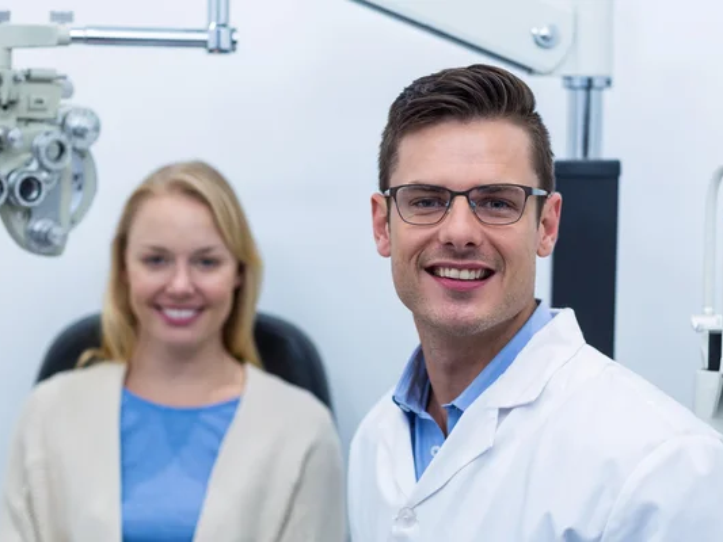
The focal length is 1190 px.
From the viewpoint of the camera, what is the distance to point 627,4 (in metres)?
2.02

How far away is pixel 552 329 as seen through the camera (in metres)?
1.11

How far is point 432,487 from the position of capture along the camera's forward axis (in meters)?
1.09

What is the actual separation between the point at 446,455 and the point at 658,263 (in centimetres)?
106

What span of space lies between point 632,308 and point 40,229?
119cm

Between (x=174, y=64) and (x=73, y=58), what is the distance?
0.60ft

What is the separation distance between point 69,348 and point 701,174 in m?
1.12

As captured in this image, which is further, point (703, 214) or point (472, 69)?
point (703, 214)

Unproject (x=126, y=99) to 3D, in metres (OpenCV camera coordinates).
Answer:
(-0.43, -0.31, 2.17)

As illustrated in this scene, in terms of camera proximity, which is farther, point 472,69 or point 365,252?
point 365,252

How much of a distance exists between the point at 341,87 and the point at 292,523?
2.58ft

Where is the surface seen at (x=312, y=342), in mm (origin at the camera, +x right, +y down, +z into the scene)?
(-86, 125, 2089)

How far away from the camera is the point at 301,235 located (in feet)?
7.14

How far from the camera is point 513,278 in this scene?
1.07m

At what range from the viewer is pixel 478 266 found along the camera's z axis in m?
1.06

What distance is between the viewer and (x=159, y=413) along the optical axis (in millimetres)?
1889

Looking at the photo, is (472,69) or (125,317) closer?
(472,69)

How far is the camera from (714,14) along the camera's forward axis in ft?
6.50

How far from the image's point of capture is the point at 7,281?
223 centimetres

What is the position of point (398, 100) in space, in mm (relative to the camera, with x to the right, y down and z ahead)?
(35, -163, 1137)

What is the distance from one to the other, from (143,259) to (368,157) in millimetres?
477
